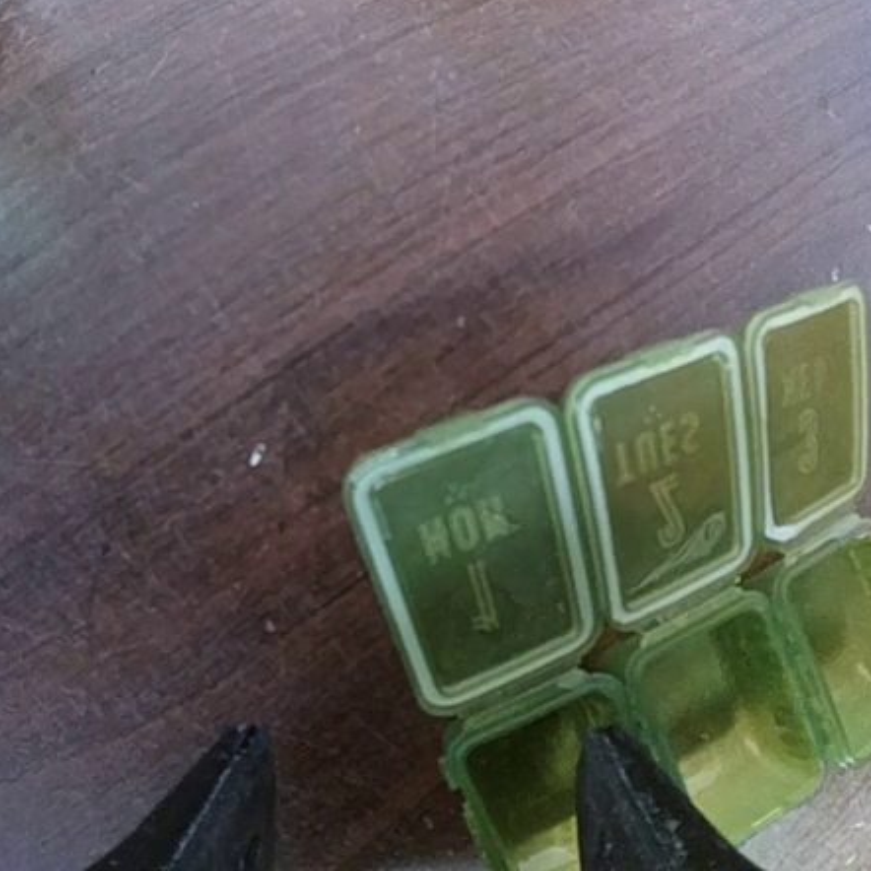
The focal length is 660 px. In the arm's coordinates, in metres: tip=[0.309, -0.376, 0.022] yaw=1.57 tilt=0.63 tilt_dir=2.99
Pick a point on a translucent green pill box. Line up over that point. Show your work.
Translucent green pill box: pixel (533, 527)
Going straight down, the gripper lands at: (420, 741)
Offset right in the image ~ 0.011 m
Offset up in the image ~ 0.037 m
Image right, in the arm's axes = (cos(yaw), sin(yaw)) = (cos(1.57), sin(1.57)) = (0.001, 1.000)
Image up, in the arm's axes = (-sin(yaw), cos(yaw)) = (-1.000, 0.001)
Move = offset right * image right + offset up * image up = 0.011 * (0.001, 1.000) + 0.037 * (-1.000, 0.001) = (-0.037, 0.011) m
Target = tip + move = (0.309, -0.376) + (-0.037, 0.011) = (0.272, -0.365) m
Length of the move = sqrt((-0.037)**2 + 0.011**2) = 0.039 m
Already lined up (within 0.02 m)? 0.039 >= 0.02, so no
